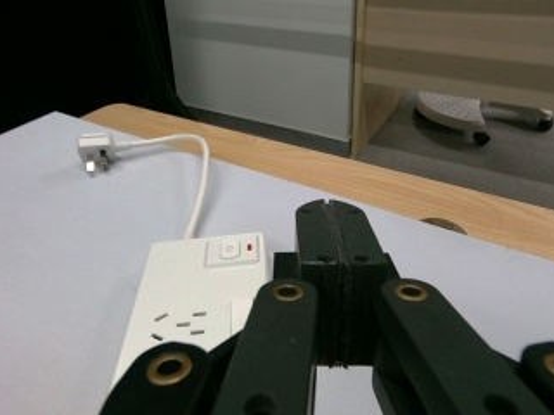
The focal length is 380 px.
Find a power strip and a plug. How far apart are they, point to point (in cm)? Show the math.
Power strip: pixel (203, 279), depth: about 24.8 cm
Plug: pixel (96, 147), depth: about 39.9 cm
Offset in the image plane: about 18.7 cm
Depth offset = 39.9 - 24.8 = 15.1 cm
Distance = sqrt(offset in the image plane^2 + depth offset^2) = sqrt(18.7^2 + 15.1^2) = 24.0 cm
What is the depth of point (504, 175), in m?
1.426
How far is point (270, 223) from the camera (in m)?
0.328
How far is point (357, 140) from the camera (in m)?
1.537
